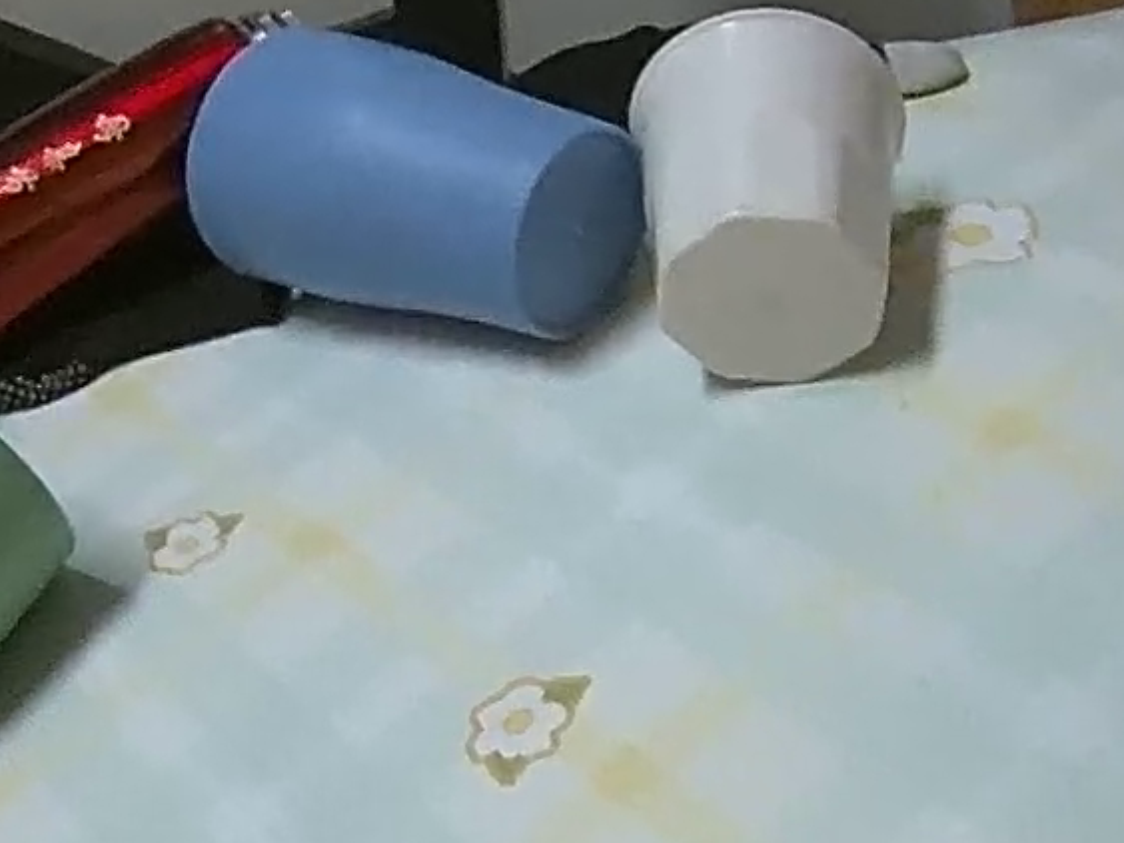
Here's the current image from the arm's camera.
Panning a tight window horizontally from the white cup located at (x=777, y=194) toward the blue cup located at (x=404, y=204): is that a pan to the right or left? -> left
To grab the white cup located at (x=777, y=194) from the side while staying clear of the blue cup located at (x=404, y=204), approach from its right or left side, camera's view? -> right
